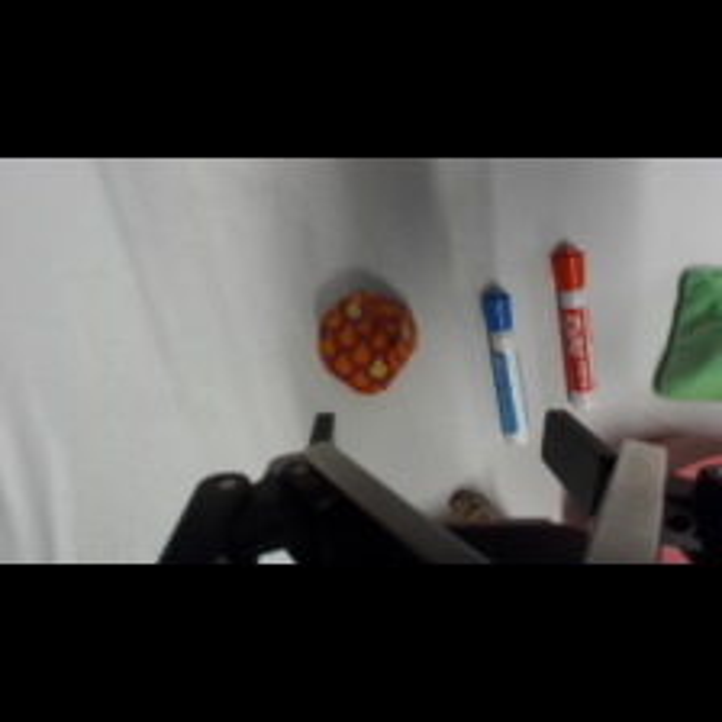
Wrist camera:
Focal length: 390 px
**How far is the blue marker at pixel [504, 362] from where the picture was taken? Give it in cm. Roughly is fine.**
29 cm

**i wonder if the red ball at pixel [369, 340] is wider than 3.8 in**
No

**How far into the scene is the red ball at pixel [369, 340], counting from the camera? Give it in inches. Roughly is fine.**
10 in

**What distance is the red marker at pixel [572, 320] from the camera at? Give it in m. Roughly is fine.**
0.28 m

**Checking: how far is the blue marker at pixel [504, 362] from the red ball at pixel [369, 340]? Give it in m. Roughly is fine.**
0.11 m

